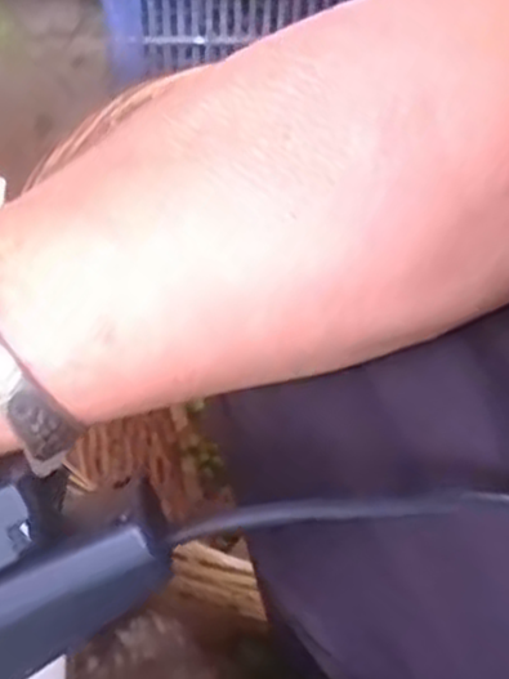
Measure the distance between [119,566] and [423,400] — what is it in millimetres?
92

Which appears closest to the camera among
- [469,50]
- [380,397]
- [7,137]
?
[469,50]

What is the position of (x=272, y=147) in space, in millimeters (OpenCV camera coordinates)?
(3, -38, 192)

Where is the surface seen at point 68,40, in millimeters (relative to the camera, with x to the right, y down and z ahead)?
(-242, -391, 1222)

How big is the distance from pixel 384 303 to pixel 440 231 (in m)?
0.02

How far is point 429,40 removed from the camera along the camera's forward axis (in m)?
0.19

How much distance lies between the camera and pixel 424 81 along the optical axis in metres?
0.19

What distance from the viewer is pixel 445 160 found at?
0.624 ft

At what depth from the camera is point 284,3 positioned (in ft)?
3.38

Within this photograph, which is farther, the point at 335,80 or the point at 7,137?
the point at 7,137

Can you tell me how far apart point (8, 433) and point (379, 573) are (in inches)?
4.62

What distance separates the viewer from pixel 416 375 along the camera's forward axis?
245mm

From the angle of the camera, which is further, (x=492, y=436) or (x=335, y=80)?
(x=492, y=436)

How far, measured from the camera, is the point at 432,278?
0.20 meters

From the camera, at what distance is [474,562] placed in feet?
0.86

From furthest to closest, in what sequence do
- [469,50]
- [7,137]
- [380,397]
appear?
[7,137]
[380,397]
[469,50]

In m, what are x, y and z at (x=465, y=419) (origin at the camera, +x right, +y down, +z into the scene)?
(0.052, 0.020, 0.247)

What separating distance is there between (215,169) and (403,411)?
89 millimetres

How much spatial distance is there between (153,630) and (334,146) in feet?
1.54

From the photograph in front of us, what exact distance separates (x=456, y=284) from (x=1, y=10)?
1114mm

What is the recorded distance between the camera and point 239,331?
197 millimetres

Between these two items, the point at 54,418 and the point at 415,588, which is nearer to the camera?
the point at 54,418

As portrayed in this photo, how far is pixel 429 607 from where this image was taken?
0.27 meters
